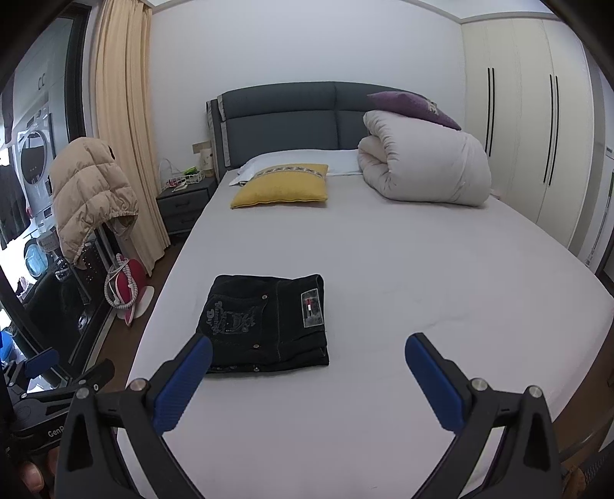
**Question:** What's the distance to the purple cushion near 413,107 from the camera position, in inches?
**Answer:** 34.7

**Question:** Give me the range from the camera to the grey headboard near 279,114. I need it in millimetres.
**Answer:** 1538

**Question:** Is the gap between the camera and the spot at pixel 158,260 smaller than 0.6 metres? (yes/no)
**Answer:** no

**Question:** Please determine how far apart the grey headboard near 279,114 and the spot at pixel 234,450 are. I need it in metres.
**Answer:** 1.934

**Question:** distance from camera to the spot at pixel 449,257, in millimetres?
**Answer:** 681

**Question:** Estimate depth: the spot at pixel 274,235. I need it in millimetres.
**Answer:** 820

